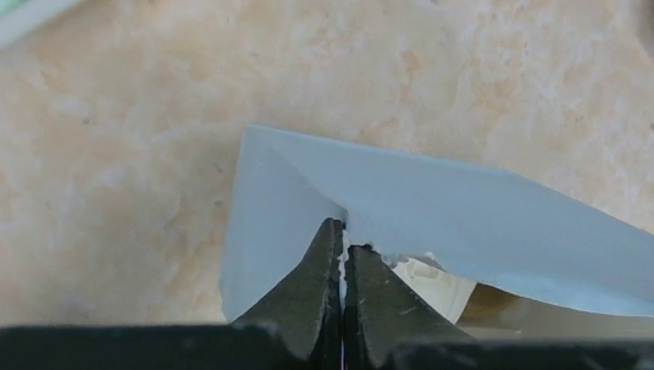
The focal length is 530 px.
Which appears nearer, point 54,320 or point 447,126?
point 54,320

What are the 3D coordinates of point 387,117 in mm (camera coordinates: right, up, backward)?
(49, 54, -422)

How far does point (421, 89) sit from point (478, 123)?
2.25 inches

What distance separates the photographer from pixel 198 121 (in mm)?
393

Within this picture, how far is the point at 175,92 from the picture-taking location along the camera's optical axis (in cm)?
39.0

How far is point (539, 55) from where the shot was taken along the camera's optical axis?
0.450 m

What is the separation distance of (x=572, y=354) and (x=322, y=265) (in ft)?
0.260

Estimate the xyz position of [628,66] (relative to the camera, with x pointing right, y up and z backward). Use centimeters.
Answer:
(27.7, 10.8, -46.8)

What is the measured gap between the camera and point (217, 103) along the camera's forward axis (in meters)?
0.396

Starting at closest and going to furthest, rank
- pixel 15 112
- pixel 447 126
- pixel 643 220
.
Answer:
pixel 15 112
pixel 447 126
pixel 643 220

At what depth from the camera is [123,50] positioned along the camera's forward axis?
38.4cm

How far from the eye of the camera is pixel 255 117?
40.1 cm

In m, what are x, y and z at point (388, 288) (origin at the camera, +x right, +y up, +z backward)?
(0.011, -0.019, -0.096)

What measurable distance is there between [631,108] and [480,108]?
0.498ft

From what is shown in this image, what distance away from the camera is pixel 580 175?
1.488 ft

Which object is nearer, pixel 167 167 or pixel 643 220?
pixel 167 167

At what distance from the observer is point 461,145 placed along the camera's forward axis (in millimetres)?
433

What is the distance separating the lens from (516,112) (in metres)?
0.444

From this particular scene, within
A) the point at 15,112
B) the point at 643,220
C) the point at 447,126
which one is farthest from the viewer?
the point at 643,220

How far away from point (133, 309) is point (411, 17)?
1.017 ft

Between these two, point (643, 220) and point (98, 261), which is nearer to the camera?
point (98, 261)

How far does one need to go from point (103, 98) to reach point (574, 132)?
0.385 m

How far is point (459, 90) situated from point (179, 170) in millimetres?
232
